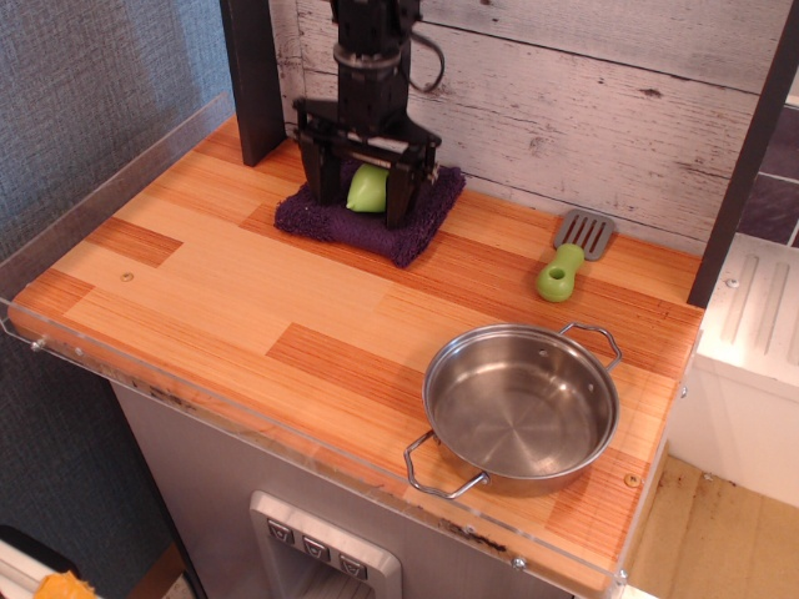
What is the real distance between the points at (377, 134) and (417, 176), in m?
0.04
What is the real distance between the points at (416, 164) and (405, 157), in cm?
0.8
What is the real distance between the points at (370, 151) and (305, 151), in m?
0.04
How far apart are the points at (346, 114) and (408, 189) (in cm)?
6.0
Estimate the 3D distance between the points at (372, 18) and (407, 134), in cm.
7.4
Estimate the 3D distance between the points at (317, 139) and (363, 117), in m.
0.04
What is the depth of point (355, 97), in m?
0.46
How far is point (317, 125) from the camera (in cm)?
49.1
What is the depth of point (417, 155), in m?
0.47
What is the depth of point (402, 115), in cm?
48.5
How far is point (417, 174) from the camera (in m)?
0.48
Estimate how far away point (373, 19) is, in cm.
42.2
